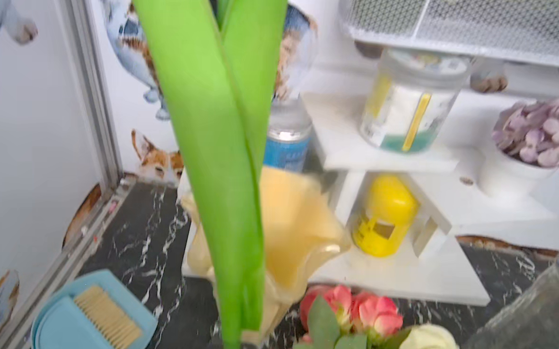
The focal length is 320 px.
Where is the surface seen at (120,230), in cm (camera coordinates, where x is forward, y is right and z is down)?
(51.8, -27.9, 9.1)

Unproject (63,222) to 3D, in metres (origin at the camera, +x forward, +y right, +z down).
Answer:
(0.507, -0.381, 0.080)

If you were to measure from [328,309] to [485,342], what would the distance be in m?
0.18

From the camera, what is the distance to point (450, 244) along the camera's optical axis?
0.60 metres

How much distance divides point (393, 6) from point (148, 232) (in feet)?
1.51

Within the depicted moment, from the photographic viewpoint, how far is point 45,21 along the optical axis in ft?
1.32

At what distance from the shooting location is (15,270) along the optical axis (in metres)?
0.40

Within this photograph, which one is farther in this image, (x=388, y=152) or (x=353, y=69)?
(x=353, y=69)

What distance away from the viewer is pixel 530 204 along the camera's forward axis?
456 millimetres

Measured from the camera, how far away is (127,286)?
0.44 m

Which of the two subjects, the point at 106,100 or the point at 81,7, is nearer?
the point at 81,7

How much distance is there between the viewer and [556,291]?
0.33 meters

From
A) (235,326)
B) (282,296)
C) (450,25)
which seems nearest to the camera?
(235,326)

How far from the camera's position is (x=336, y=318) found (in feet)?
1.36

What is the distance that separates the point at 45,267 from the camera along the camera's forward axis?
1.550ft

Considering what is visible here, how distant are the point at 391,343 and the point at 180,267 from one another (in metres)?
0.31

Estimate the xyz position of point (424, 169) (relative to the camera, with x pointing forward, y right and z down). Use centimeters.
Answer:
(37.7, 15.6, -0.5)

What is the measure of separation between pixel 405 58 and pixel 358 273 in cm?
31.0

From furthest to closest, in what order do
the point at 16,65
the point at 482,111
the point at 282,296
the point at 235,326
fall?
the point at 482,111
the point at 16,65
the point at 282,296
the point at 235,326

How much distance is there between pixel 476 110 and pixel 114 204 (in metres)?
0.62

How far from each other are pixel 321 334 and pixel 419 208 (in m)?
0.22

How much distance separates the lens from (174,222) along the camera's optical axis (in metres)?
0.55

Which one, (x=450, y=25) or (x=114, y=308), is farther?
(x=114, y=308)
